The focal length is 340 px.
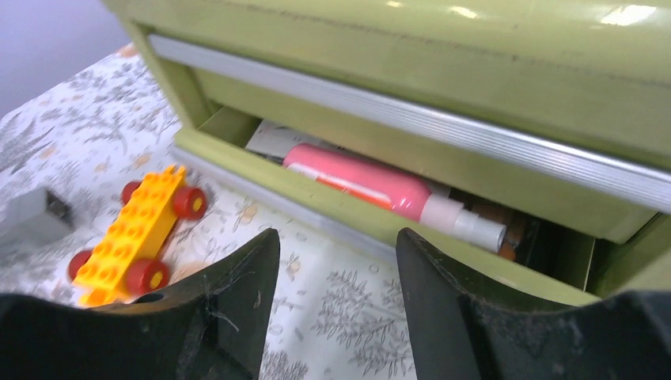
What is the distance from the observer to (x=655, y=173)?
0.092 metres

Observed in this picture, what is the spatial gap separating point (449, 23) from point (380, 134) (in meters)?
0.076

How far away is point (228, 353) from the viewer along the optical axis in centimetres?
8.3

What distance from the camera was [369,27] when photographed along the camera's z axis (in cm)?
9.8

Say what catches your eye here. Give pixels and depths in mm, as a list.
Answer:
- drawer [316, 207]: 179 mm

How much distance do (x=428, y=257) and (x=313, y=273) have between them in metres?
0.142

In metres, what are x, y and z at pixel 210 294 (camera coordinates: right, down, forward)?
(-0.029, 0.023, 0.077)

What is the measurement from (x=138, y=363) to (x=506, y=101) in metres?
0.104

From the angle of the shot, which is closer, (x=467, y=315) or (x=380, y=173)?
(x=467, y=315)

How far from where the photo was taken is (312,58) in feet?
0.402

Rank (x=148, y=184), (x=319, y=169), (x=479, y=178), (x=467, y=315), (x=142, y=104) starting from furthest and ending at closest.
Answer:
(x=142, y=104)
(x=148, y=184)
(x=319, y=169)
(x=479, y=178)
(x=467, y=315)

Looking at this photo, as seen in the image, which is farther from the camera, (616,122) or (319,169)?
(319,169)

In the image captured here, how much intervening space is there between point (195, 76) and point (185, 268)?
0.442 ft

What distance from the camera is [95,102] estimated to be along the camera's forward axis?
1.314 ft

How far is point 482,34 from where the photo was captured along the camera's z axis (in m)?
0.084

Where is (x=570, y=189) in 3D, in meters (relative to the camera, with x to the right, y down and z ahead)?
(0.084, -0.002, 0.123)

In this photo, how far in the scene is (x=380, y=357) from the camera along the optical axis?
19.7 centimetres

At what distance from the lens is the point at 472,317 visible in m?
0.064
